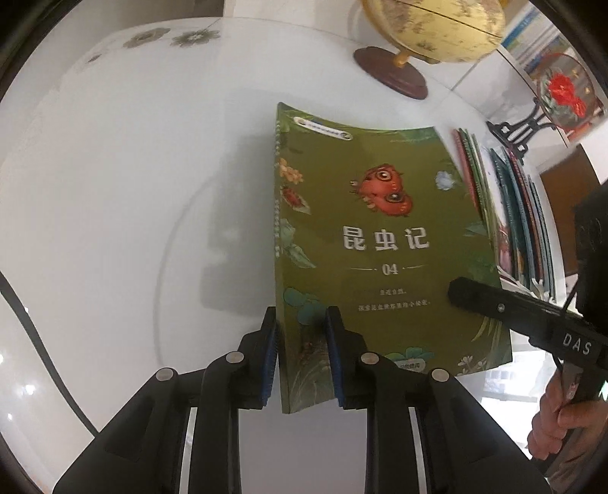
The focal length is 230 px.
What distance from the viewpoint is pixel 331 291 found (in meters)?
0.132

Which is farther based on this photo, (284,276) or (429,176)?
(429,176)

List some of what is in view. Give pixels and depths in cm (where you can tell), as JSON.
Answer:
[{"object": "shiny white table", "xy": [125, 198], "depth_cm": 13.3}, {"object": "green book", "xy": [376, 243], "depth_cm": 14.9}, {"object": "globe", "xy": [436, 27]}]

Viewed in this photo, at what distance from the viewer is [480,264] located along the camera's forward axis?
5.04 inches

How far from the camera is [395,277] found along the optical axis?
14.0 centimetres

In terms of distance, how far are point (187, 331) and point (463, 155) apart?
1.208 feet

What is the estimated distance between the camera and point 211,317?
0.129m

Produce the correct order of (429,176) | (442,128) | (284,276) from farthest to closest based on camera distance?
(442,128), (429,176), (284,276)

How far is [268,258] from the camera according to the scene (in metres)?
0.147

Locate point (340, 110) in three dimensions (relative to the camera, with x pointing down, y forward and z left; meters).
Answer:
(-0.149, 0.209, -0.041)

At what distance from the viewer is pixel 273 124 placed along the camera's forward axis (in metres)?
0.182

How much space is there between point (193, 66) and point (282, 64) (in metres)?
0.108

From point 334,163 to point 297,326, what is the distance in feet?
0.404

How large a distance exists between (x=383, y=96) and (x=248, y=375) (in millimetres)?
327

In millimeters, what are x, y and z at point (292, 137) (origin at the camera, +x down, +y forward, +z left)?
(-88, 163, 6)

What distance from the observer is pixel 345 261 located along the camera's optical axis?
142 millimetres

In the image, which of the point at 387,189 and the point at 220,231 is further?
the point at 387,189

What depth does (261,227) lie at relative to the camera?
0.151 metres
